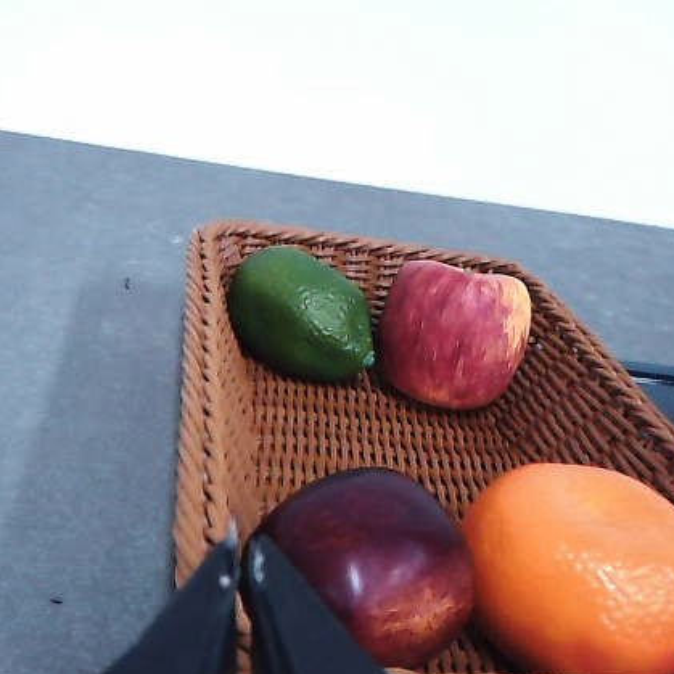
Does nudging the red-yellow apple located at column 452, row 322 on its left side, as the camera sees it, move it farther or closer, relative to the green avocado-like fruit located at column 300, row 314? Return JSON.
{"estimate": "farther"}
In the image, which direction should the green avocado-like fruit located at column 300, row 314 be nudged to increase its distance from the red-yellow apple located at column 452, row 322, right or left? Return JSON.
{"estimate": "left"}
